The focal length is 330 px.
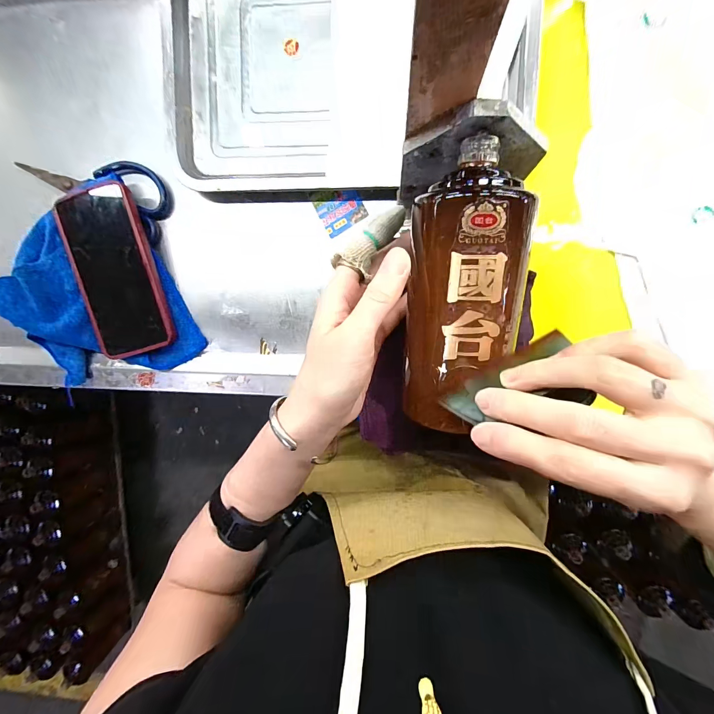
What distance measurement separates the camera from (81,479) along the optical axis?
97.1cm

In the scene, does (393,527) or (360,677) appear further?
(393,527)

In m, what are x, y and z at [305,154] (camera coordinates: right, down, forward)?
(-0.051, -0.202, 0.329)

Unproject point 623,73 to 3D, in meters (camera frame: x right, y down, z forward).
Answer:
(0.238, -0.254, 0.294)

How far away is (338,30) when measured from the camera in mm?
314

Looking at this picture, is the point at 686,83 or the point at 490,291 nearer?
the point at 490,291

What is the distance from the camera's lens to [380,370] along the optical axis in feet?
0.960

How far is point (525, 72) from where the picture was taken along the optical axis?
29.0 centimetres

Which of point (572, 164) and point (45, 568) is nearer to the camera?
point (572, 164)

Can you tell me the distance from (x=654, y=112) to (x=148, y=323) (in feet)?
1.717

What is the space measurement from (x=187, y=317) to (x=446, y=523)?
317mm

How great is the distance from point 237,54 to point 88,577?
4.481 feet

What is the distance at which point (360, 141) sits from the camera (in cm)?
32.2

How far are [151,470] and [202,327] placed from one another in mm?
1011

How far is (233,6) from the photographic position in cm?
31.9

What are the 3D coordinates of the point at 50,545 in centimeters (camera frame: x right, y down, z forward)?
(-87.0, 53.4, 93.3)

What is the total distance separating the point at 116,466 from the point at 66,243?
0.958 metres

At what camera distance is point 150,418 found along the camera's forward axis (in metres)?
1.102

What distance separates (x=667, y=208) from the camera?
0.296 meters

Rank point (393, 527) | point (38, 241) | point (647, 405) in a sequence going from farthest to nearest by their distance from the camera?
point (38, 241) > point (393, 527) > point (647, 405)

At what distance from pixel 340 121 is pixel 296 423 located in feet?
0.974

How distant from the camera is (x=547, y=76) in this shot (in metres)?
0.291

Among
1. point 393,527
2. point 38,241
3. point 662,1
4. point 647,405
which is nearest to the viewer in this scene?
point 647,405
